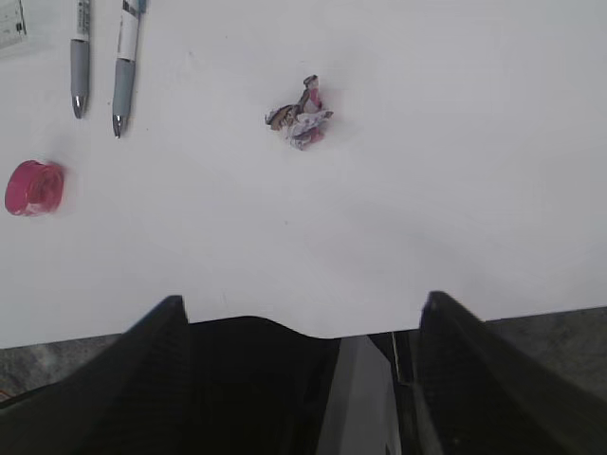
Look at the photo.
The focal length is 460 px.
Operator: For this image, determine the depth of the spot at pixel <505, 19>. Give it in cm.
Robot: Approximately 29.2 centimetres.
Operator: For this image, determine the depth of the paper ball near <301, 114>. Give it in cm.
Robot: Approximately 27.5 centimetres.
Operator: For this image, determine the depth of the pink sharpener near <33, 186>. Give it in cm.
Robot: Approximately 33.5 centimetres.
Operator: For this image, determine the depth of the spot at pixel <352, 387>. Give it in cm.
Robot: Approximately 82.0 centimetres.
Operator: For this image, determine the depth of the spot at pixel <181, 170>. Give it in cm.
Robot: Approximately 34.3 centimetres.
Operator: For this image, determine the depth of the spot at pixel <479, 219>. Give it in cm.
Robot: Approximately 30.7 centimetres.
